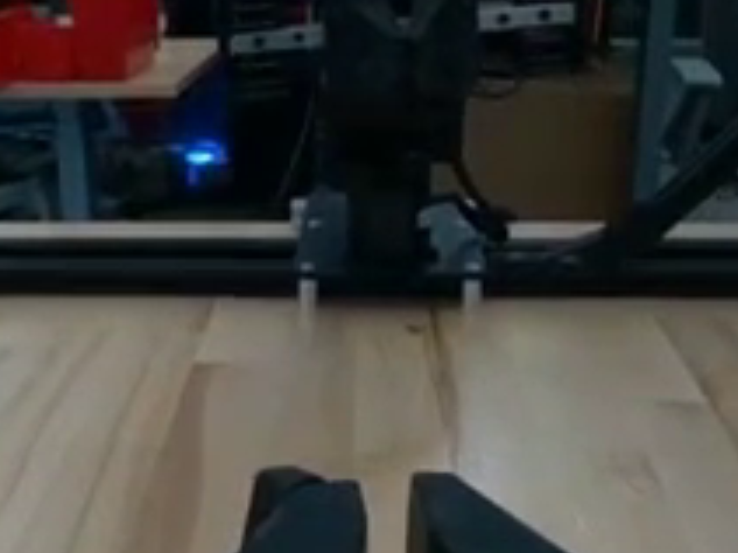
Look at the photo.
Q1. please estimate depth for the spot at x=655, y=19
Give it in meters.
A1. 2.27 metres

Q2. Give me the difference in range between the spot at x=729, y=1 and the spot at x=669, y=103, the first being farther. Give it in meters.
A2. 0.40 metres

Q3. In terms of distance to the camera, which is greater: the spot at x=131, y=47 or the spot at x=456, y=257?
A3. the spot at x=131, y=47

Q4. How much more depth does the spot at x=194, y=201 have than the spot at x=271, y=22? Give it in meters.
A4. 2.94 metres

Q5. Roughly how far is the spot at x=271, y=22 from the spot at x=729, y=1 in the actual scene? Give it in meters.
A5. 2.49 metres

